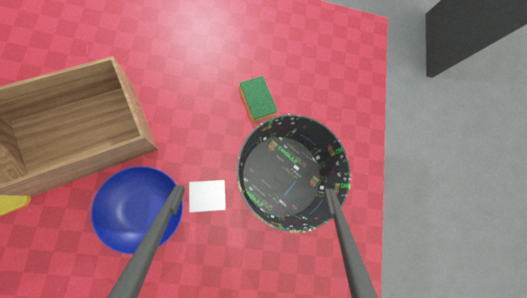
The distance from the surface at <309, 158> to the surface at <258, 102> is 19 cm.
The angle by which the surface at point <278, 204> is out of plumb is 90 deg.
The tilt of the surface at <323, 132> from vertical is 6 deg.
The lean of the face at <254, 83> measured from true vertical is 90 deg.
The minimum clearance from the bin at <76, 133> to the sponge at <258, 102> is 23 cm.
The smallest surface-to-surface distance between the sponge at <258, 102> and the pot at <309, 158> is 4 cm.
